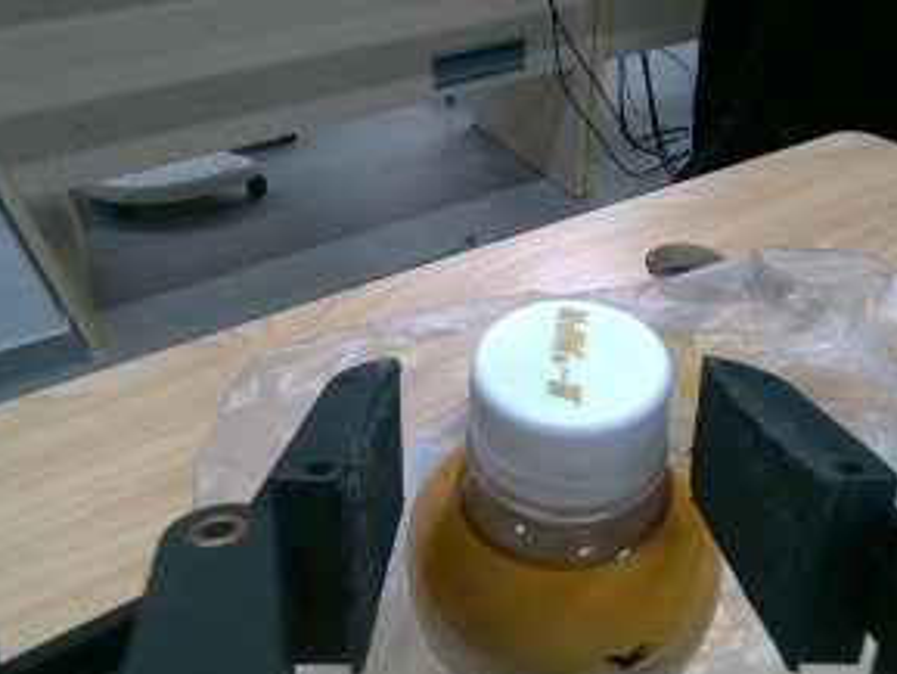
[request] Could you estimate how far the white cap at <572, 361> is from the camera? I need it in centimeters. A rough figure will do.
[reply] roughly 10 centimeters
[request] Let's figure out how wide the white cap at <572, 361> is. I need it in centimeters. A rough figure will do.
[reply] roughly 3 centimeters
